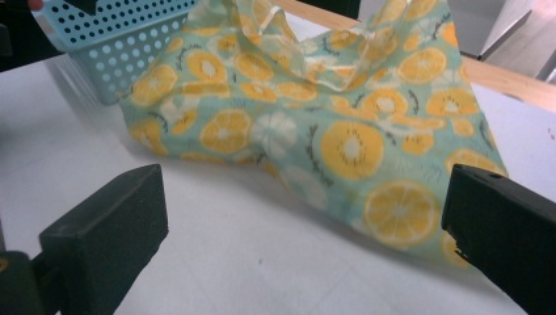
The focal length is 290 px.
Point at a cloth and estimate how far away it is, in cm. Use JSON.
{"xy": [328, 124], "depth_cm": 22.5}
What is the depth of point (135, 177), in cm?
7.6
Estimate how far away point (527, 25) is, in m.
1.81
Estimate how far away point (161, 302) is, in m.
0.20
